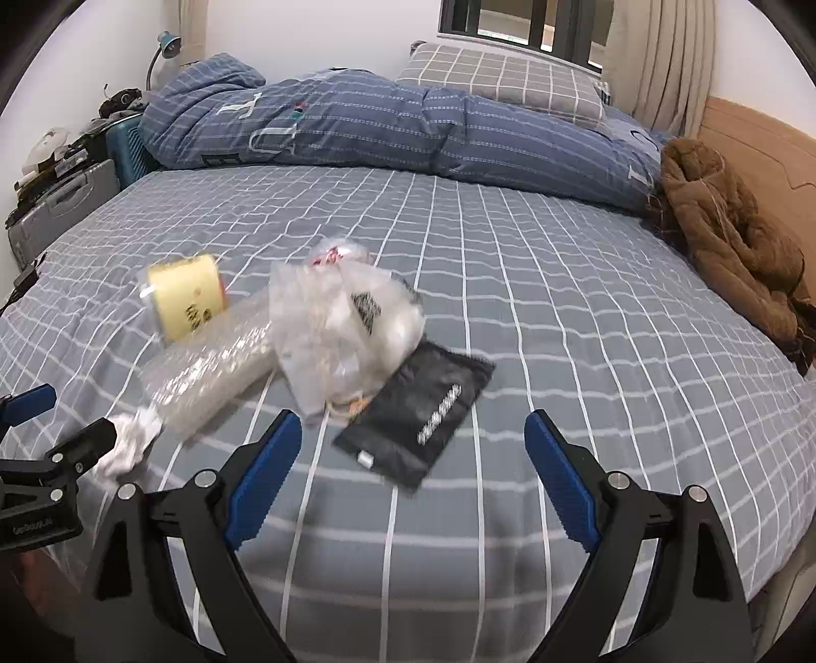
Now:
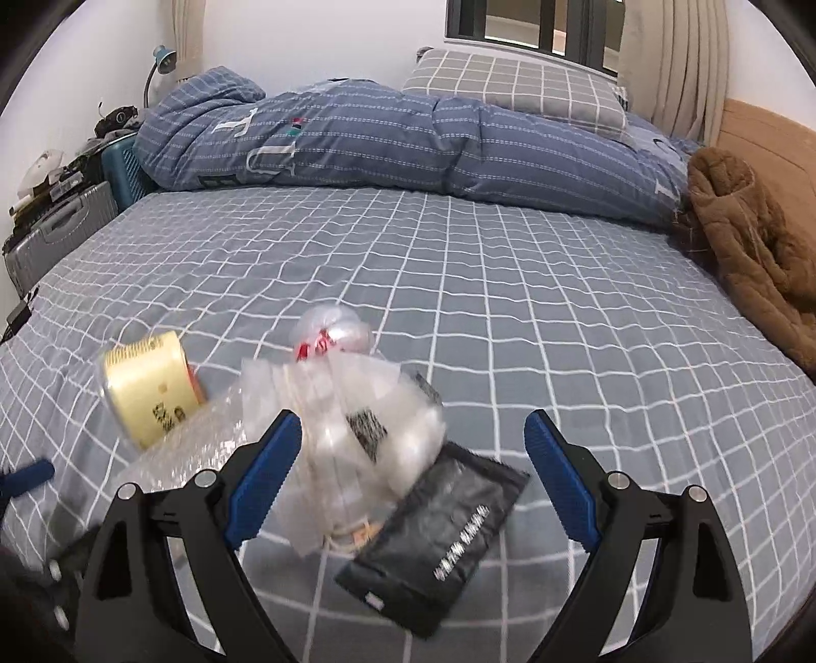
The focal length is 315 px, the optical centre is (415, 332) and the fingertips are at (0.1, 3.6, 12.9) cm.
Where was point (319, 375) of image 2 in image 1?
[330, 274]
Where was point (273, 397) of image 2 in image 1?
[296, 285]
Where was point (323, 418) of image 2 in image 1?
[332, 302]
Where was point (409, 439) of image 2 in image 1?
[397, 325]
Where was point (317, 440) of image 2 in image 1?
[327, 317]
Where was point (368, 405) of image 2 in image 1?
[368, 290]
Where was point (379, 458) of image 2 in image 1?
[374, 334]
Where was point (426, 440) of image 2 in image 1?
[409, 329]
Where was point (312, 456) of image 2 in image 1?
[322, 328]
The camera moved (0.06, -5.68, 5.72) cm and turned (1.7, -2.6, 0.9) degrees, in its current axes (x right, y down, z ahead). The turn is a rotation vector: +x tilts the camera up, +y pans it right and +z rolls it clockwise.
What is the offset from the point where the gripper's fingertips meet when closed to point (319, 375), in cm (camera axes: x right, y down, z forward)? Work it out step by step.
Match in image 1: (330, 274)
Lens distortion: small
With the camera's turn undone = (330, 274) rotated by (-1.7, 2.6, -0.9) degrees = (345, 285)
Disparity in y = 285 − 375 = -90 px
Pixels from centre = 285 − 332 = -47 px
Depth = (focal length × move down − pixels from centre × move ahead) / disparity = (315 × (-5.68) − (-47) × 5.72) / (-90) = (-1789.2 − (-268.84)) / (-90) = -1520.36 / (-90) = 16.9 cm
Right of the camera ≈ -5.4 cm
Down from the camera ≈ 2.4 cm
From the fingertips = (right, down, depth) − fingertips = (-5.4, 2.4, 16.9) − (0.1, 3.6, 12.9) = (-5.5, -1.2, 4.0) cm
Would the fingertips close on that exact spot? no
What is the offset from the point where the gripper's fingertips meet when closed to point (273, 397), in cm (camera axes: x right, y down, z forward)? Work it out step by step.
Match in image 1: (296, 285)
Lens distortion: too large to triangulate
Estimated depth ≈ 14.8 cm
Right of the camera ≈ -7.3 cm
Down from the camera ≈ 3.3 cm
From the fingertips = (right, down, depth) − fingertips = (-7.3, 3.3, 14.8) − (0.1, 3.6, 12.9) = (-7.4, -0.3, 1.9) cm
Would the fingertips close on that exact spot? no
